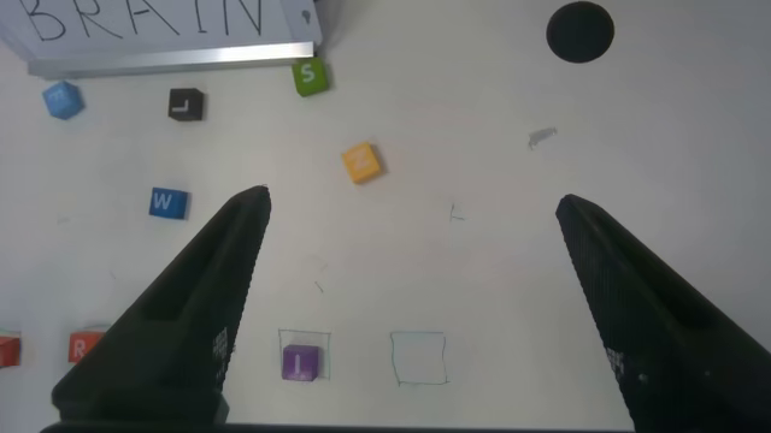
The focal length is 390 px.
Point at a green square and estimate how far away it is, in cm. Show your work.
Location: (309, 71)
Edges: (306, 60), (314, 93)
Size in the image = sqrt((314 - 306)^2 + (93 - 60)^2) = 34 px
Real size ≈ 3.2 cm
Depth = focal length * real size / size in the image = 390 * 3.2 / 34 = 36.7 cm
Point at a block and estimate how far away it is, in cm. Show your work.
Location: (63, 98)
Edges: (47, 108), (78, 93)
Size in the image = sqrt((78 - 47)^2 + (108 - 93)^2) = 34 px
Real size ≈ 3.5 cm
Depth = focal length * real size / size in the image = 390 * 3.5 / 34 = 40.1 cm
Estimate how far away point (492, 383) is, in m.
0.350
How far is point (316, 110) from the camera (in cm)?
39.2
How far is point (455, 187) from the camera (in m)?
0.367
